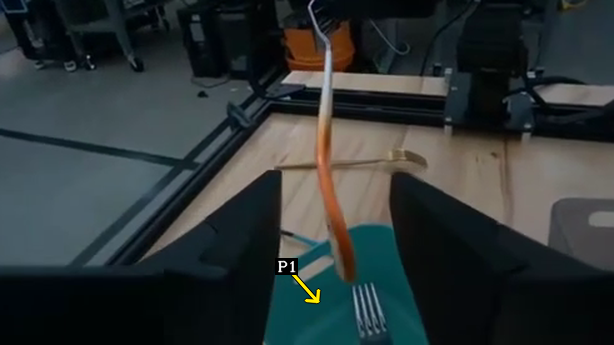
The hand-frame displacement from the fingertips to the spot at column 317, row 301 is 0.00 meters left, 0.22 meters down and 0.20 meters forward.
